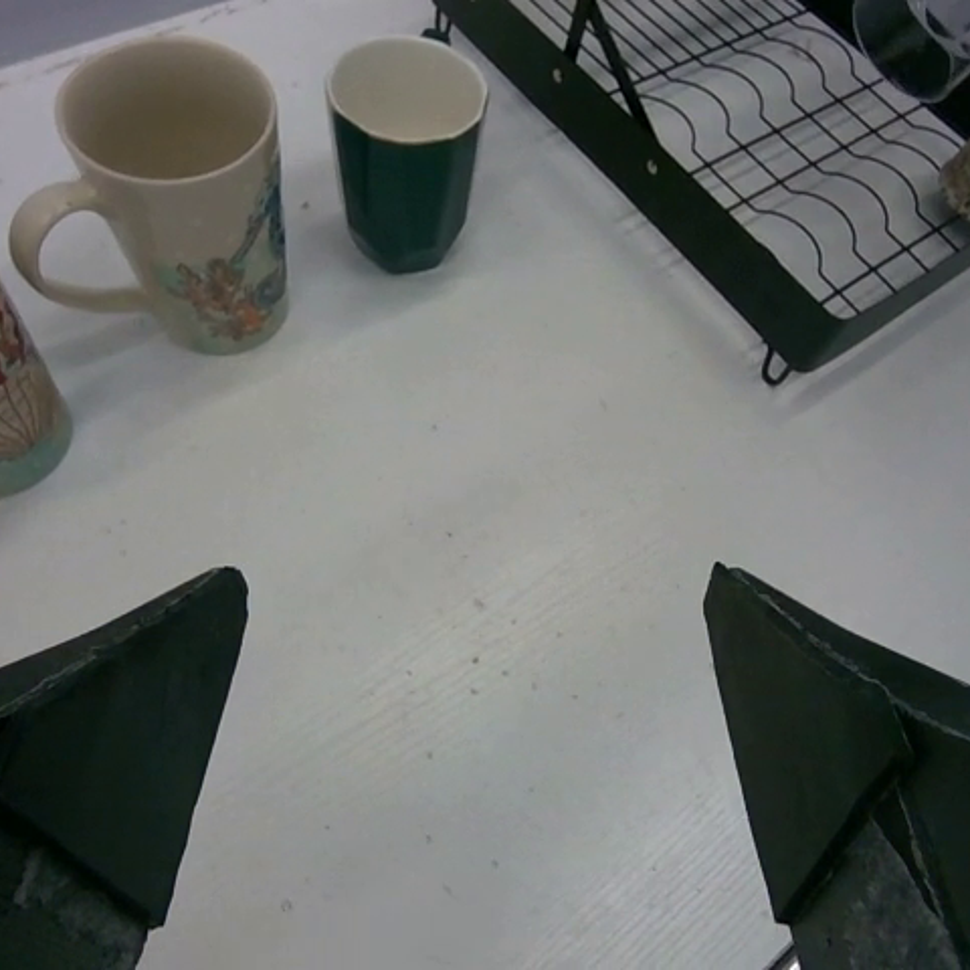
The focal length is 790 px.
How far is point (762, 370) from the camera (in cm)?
48.9
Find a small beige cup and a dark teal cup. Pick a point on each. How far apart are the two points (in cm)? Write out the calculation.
Small beige cup: pixel (168, 130), depth ≈ 37.9 cm
Dark teal cup: pixel (407, 100), depth ≈ 43.0 cm
Gap in the image plane ≈ 11.6 cm
Depth gap = 43.0 − 37.9 = 5.1 cm
Distance = √(gap in the image plane² + depth gap²) = √(11.6² + 5.1²) = 12.7 cm
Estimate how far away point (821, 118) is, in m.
0.58
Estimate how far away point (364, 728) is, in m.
0.37
